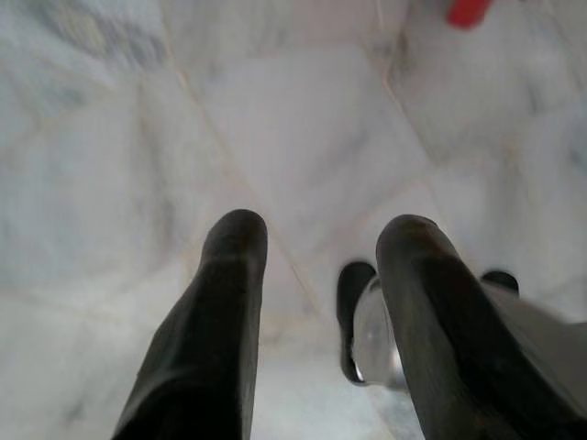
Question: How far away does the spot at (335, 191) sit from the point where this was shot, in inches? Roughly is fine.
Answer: 24

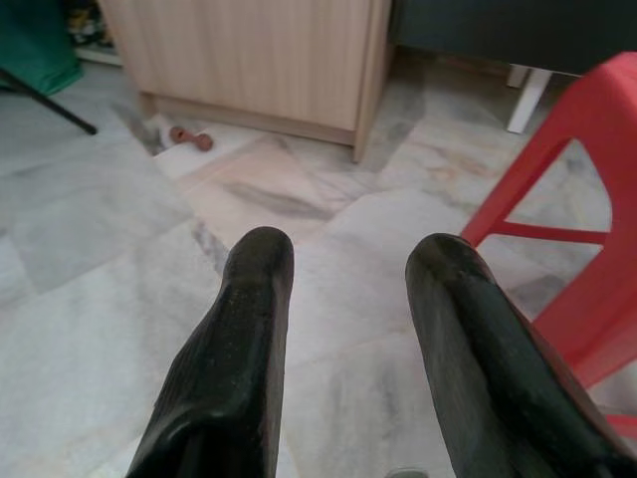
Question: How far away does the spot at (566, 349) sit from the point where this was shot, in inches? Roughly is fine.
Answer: 16

